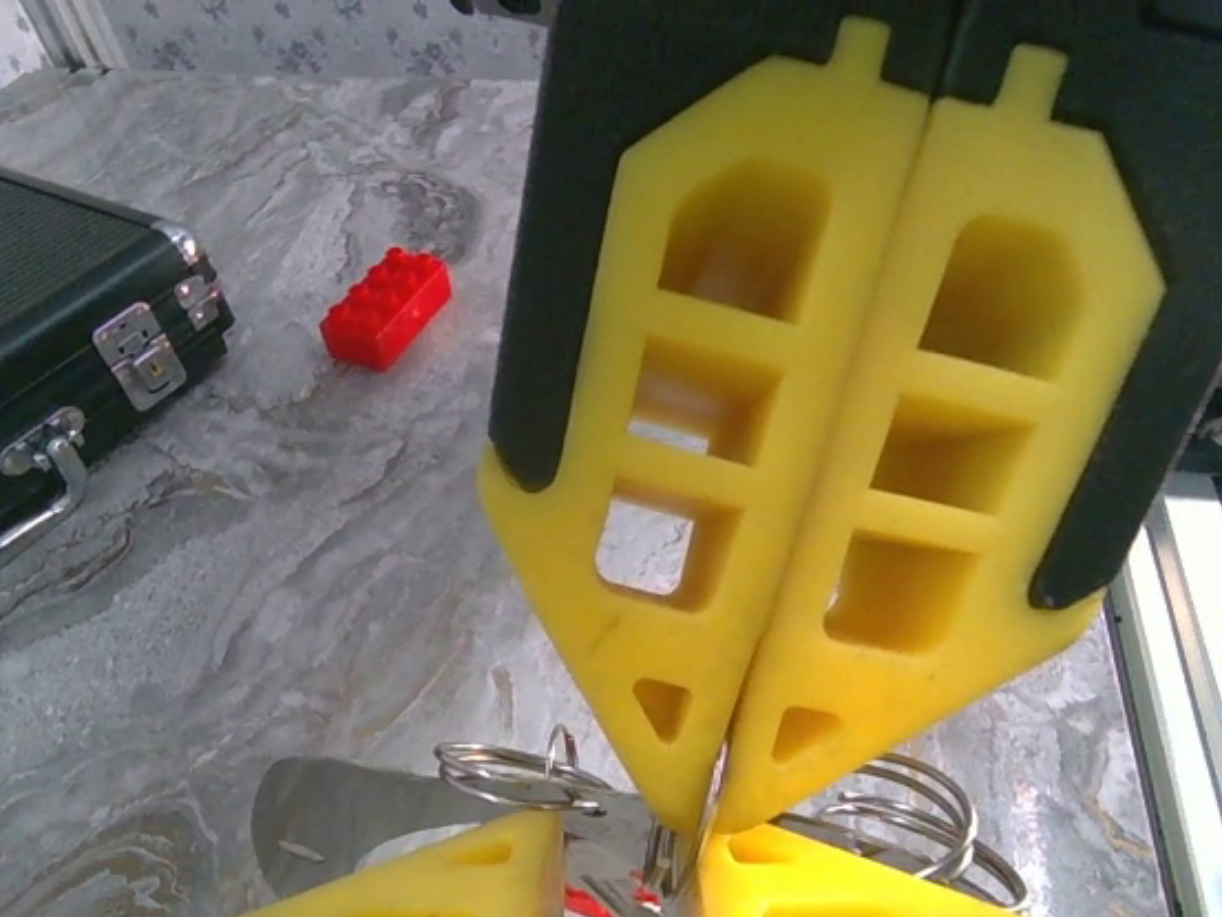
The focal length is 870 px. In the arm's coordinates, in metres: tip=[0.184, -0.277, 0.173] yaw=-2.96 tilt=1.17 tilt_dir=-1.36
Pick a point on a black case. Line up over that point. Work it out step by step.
Black case: pixel (45, 303)
Where the gripper would land: (615, 857)
Gap right in the image ≈ -0.222 m
Gap up in the image ≈ 0.246 m
Image right, in the arm's axes = (cos(yaw), sin(yaw)) = (cos(-2.96), sin(-2.96)) = (-0.984, -0.181)
Image up, in the arm's axes = (-sin(yaw), cos(yaw)) = (0.181, -0.984)
Move = gap right · image right + gap up · image up = -0.222 · (-0.984, -0.181) + 0.246 · (0.181, -0.984) = (0.263, -0.202) m
Target = tip + move = (0.184, -0.277) + (0.263, -0.202) = (0.447, -0.479) m
Distance to move = √(0.263² + (-0.202)²) = 0.332 m
Lined up already (within 0.02 m)? 0.332 ≥ 0.02, so no
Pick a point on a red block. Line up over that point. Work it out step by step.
Red block: pixel (367, 330)
Where the gripper would land: (615, 857)
Gap right in the image ≈ -0.119 m
Gap up in the image ≈ 0.288 m
Image right, in the arm's axes = (cos(yaw), sin(yaw)) = (cos(-2.96), sin(-2.96)) = (-0.984, -0.181)
Image up, in the arm's axes = (-sin(yaw), cos(yaw)) = (0.181, -0.984)
Move = gap right · image right + gap up · image up = -0.119 · (-0.984, -0.181) + 0.288 · (0.181, -0.984) = (0.169, -0.262) m
Target = tip + move = (0.184, -0.277) + (0.169, -0.262) = (0.353, -0.539) m
Distance to move = √(0.169² + (-0.262)²) = 0.312 m
Lined up already (within 0.02 m)? 0.312 ≥ 0.02, so no
